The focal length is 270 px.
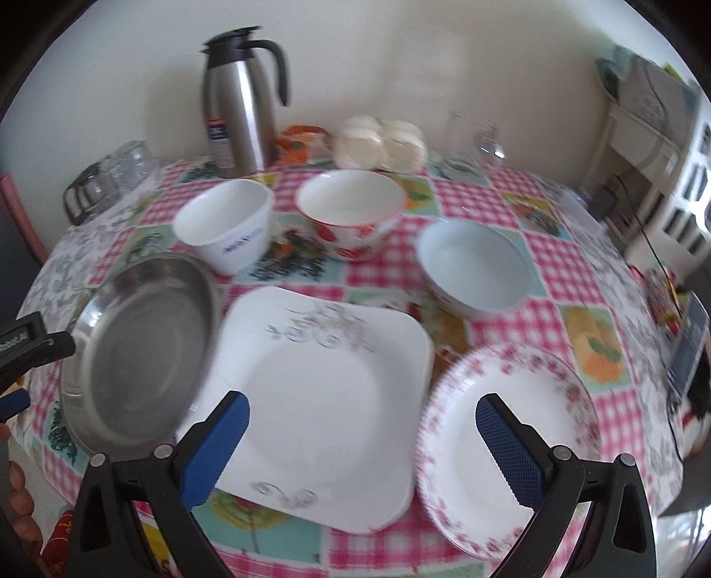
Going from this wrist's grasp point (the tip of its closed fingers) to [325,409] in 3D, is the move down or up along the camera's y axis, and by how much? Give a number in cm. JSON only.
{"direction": "down", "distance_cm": 3.6}

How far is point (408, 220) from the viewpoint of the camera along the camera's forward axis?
33.0 centimetres

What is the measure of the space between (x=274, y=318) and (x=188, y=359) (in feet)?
0.314

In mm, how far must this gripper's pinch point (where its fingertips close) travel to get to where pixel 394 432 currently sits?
73

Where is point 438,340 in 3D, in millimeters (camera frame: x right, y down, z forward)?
(70, 24, 239)

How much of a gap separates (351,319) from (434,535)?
0.186 metres

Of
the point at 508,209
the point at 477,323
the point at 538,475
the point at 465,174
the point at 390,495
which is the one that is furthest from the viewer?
the point at 465,174

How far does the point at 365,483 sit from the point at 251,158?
481 millimetres

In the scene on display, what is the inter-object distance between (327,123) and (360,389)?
535 millimetres

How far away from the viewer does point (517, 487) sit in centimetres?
6.5

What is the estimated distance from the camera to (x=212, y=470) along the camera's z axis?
2.74 inches

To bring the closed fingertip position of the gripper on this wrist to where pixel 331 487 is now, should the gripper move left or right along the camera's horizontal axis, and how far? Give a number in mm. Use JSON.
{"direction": "left", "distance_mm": 21}

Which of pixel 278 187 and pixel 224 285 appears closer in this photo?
pixel 224 285

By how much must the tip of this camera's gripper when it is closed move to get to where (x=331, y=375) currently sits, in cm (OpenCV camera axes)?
(-2.4, 1.3, 8.3)

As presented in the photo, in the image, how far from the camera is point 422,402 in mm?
181

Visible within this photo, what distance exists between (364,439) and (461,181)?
0.425 m

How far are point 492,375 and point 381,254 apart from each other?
0.562 ft

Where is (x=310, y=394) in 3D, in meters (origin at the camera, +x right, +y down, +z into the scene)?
(-0.038, 0.062, 0.203)

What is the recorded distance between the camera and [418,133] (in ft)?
1.258

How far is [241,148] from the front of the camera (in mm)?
364

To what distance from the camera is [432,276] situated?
207 mm

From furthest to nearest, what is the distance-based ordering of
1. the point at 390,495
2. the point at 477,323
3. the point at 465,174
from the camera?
the point at 465,174
the point at 477,323
the point at 390,495

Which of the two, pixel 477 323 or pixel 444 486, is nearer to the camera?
pixel 444 486

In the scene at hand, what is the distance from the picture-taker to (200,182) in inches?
15.78

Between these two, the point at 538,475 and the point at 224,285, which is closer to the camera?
the point at 538,475

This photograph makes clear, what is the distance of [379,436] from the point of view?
0.184m

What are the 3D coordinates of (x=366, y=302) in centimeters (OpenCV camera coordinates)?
(0.6, -1.0, 25.9)
